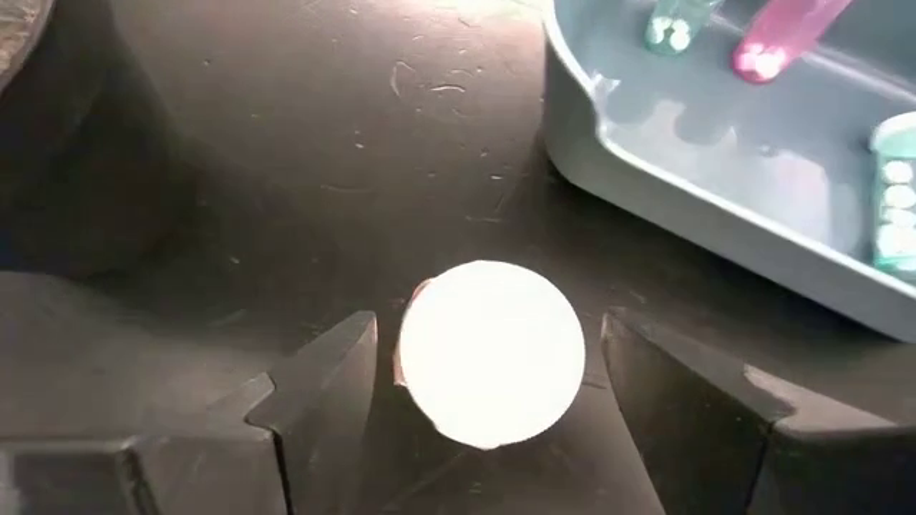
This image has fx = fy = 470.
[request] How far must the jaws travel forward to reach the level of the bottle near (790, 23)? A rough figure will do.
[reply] 10 cm.
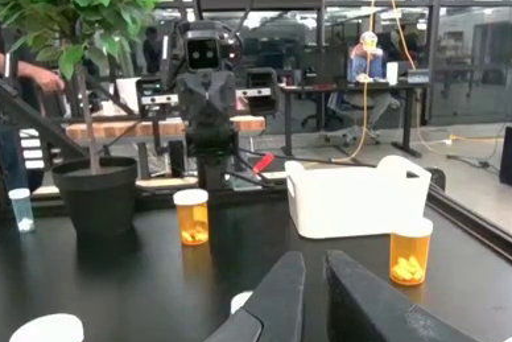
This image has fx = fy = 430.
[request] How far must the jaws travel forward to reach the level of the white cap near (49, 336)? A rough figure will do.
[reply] 15 cm.
